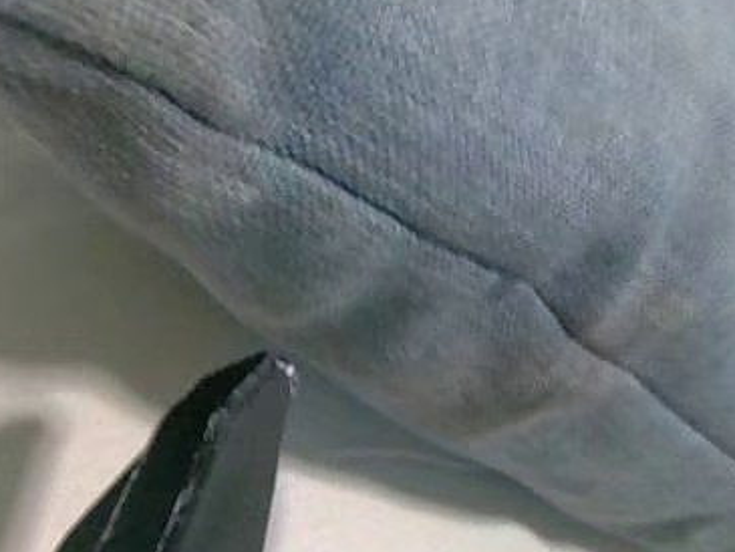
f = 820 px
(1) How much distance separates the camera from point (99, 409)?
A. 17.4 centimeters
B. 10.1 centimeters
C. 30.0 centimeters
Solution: A.
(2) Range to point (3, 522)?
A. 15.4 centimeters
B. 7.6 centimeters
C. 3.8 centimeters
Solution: A.
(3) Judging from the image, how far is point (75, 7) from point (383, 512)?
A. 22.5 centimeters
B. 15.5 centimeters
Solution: B.
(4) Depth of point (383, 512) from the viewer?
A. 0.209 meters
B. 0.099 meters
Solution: A.
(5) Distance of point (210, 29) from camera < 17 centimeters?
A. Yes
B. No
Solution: A.
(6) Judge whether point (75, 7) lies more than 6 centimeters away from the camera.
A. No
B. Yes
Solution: B.
